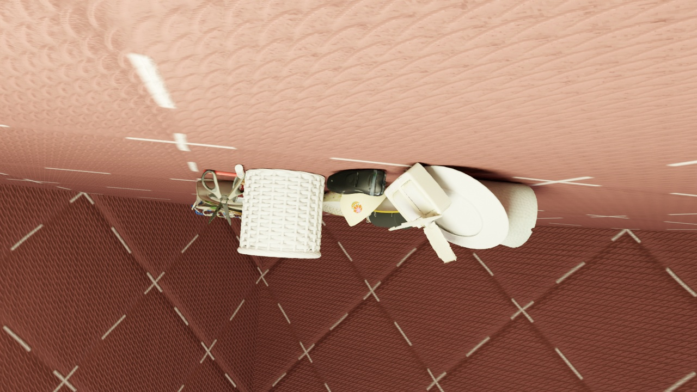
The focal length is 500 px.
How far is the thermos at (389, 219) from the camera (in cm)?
128.8
